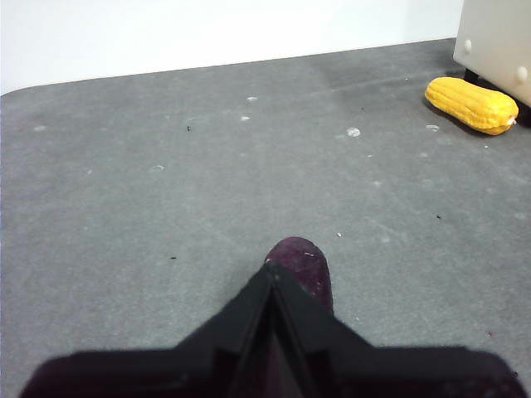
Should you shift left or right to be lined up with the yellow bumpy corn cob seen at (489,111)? Right
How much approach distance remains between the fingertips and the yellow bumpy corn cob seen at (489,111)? Approx. 297 mm
